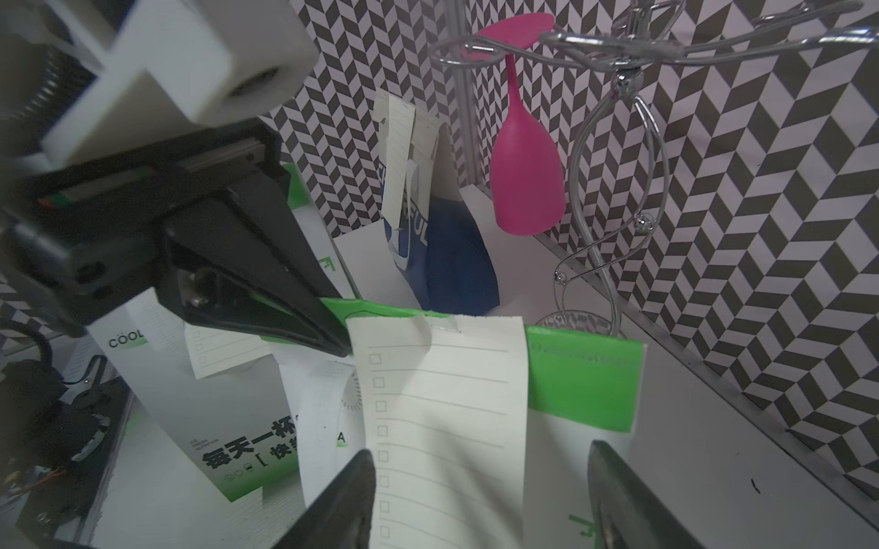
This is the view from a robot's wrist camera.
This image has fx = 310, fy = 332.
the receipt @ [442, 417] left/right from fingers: left: 1 centimeter
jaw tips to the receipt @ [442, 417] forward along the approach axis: 2 centimeters
